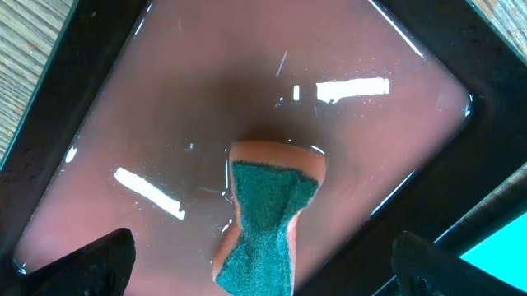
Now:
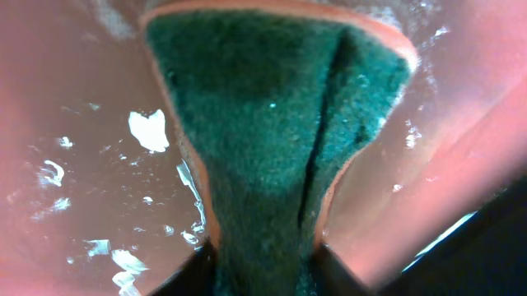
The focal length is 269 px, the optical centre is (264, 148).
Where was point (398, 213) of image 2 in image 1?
[322, 227]
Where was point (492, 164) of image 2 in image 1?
[366, 201]
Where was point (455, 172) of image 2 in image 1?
[348, 205]
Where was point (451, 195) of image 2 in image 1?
[349, 218]
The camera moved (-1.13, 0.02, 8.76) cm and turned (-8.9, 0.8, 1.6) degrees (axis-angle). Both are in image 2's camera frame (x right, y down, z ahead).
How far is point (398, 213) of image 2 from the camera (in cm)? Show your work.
Same point in image 1: (322, 227)
Lens distortion: small
Without the rotation = (322, 227) rotated by (8.9, -0.8, -1.6) degrees = (318, 182)
Disparity in x = 318 - 398 = -80 px
Pixels from centre = 318 - 264 = 54 px
Depth = (focal length * move right - pixels from centre * move ahead) / disparity = (269 * (-1.13) - 54 * 8.76) / (-80) = (-303.97 - 473.04) / (-80) = -777.01 / (-80) = 9.7 cm
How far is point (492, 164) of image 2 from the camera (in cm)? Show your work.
Same point in image 1: (366, 201)
Lens distortion: small
Without the rotation = (366, 201) rotated by (8.9, -0.8, -1.6) degrees = (361, 156)
Disparity in x = 361 - 492 = -131 px
Pixels from centre = 361 - 264 = 97 px
Depth = (focal length * move right - pixels from centre * move ahead) / disparity = (269 * (-1.13) - 97 * 8.76) / (-131) = (-303.97 - 849.72) / (-131) = -1153.69 / (-131) = 8.8 cm
